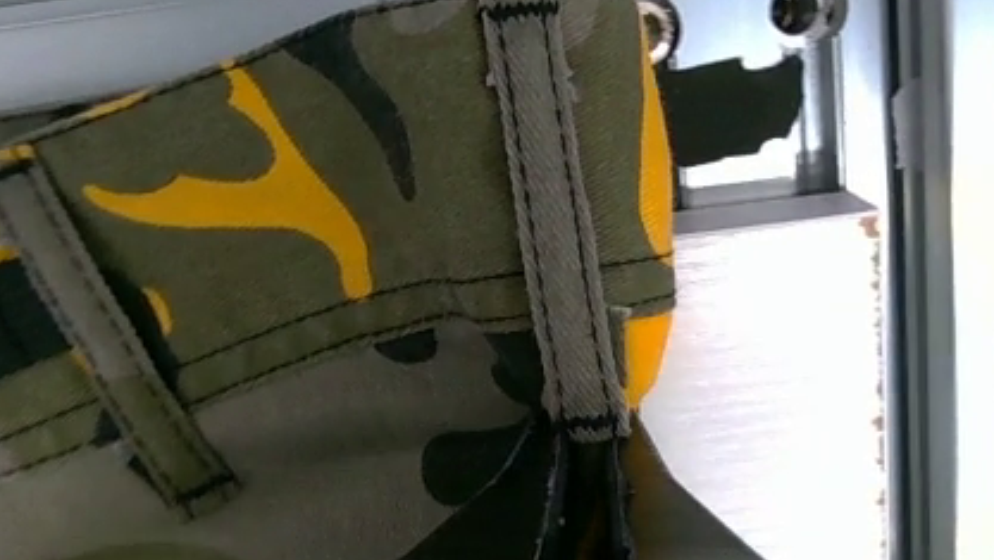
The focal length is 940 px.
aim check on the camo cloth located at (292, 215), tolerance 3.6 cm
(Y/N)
N

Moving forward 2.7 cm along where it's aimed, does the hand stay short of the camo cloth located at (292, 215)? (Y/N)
N

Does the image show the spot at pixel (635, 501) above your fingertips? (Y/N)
N

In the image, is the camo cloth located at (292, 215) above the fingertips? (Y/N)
Y

